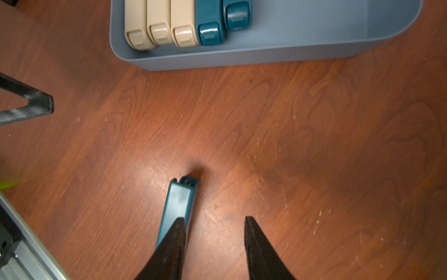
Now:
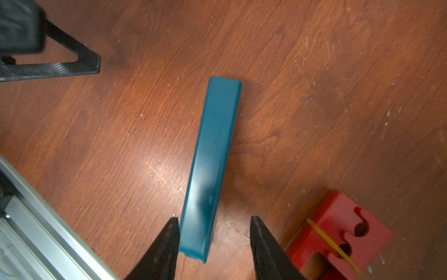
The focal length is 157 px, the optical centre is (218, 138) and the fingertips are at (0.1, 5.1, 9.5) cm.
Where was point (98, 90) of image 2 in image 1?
[89, 160]
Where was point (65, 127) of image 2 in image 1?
[62, 188]
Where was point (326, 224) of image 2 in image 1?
out of view
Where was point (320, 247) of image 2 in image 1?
out of view
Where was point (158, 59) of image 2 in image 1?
[138, 139]
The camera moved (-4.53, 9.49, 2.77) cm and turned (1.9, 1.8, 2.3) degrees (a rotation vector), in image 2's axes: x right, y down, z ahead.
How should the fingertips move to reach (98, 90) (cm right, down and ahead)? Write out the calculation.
Same point in image 1: (89, 160)
Lens distortion: small
With the camera's turn undone = (89, 160) rotated by (-1.9, -1.8, -2.3) degrees = (81, 171)
Disparity in y = 171 - 90 = 81 px
Pixels from centre = 171 - 138 = 33 px
Depth = (focal length * move down - pixels from centre * move ahead) / disparity = (157 * 9.49 - 33 * 2.77) / 81 = (1489.93 - 91.41) / 81 = 1398.52 / 81 = 17.3 cm
Right of the camera ~ -13.2 cm
Down from the camera ~ -5.0 cm
Offset = (right, down, depth) - fingertips = (-13.2, -5.0, 17.3) - (0.1, 5.1, 9.5) = (-13.3, -10.1, 7.8) cm
Between the fingers? no
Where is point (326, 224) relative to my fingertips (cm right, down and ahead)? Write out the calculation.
Same point in image 1: out of view, so can't triangulate
Depth by eye ~ 12.3 cm
Right of the camera ~ 8.6 cm
Down from the camera ~ 6.3 cm
Offset = (right, down, depth) - fingertips = (8.6, 6.3, 12.3) - (0.1, 5.1, 9.5) = (8.5, 1.2, 2.8) cm
Between the fingers? no
